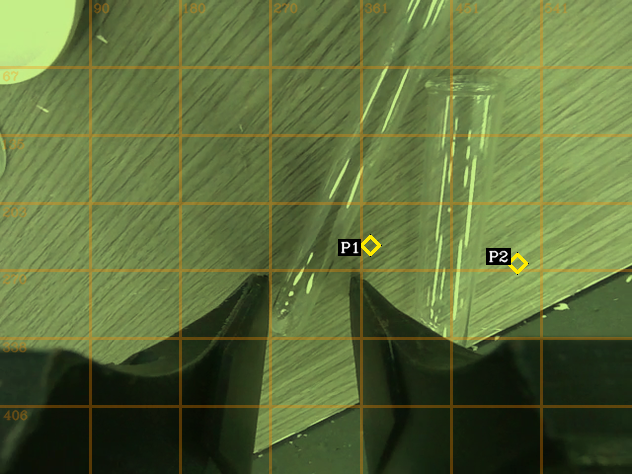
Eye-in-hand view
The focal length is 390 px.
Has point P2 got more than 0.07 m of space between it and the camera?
yes
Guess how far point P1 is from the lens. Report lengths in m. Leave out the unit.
0.143
